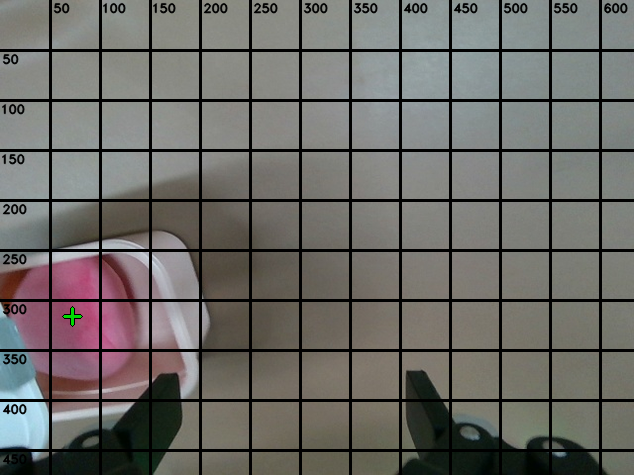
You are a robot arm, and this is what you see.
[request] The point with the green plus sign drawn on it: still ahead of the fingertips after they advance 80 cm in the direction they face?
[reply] no
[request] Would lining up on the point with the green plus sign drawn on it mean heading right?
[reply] no
